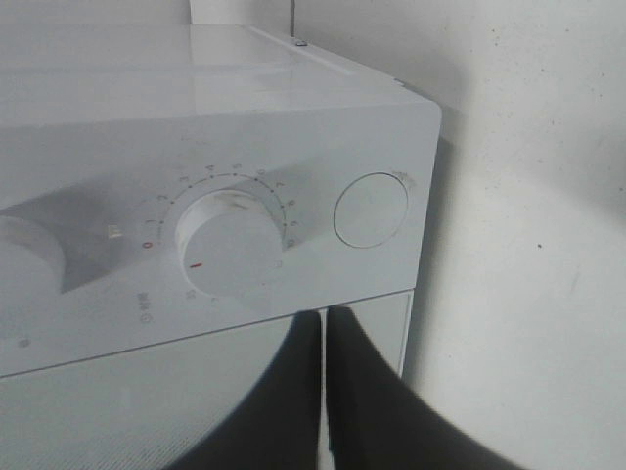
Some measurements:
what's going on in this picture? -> a dark gripper is pointing at the front of a white box-shaped panel with round knobs and a flat circle on it, next to a plain pale surface.
What's the range from the camera to the round button at (371, 210) (inches)? Round it. Answer in JSON. -> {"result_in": 8}
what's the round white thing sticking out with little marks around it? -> a knob
How distant is the round button at (371, 210) from the point at (51, 407) (inches)? Round it. Answer in JSON. -> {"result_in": 6}
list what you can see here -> white control panel, two knobs, flat circle, dark gripper, pale surface
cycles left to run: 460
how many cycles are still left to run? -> 460 cycles
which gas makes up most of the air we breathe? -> nitrogen
